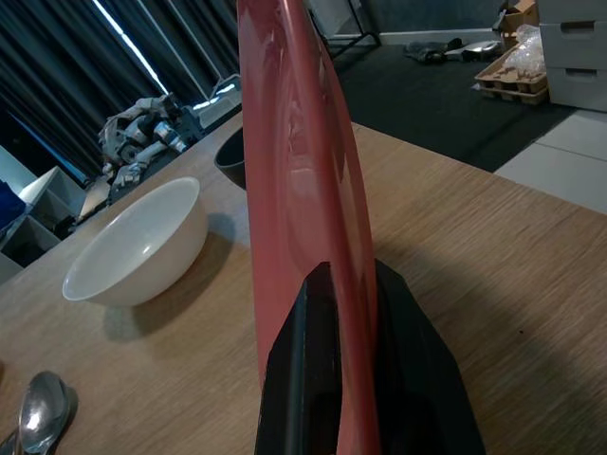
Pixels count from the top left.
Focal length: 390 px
Looking at this photo, what's the depth of the point at (168,208)? -> roughly 408mm
From this vantage point, how far off is the point at (381,236)? -> roughly 246mm
Judging from the image, how far is the point at (235,246) from the point at (128,303)? -> roughly 99mm
distance camera the point at (136,418) -> roughly 247mm
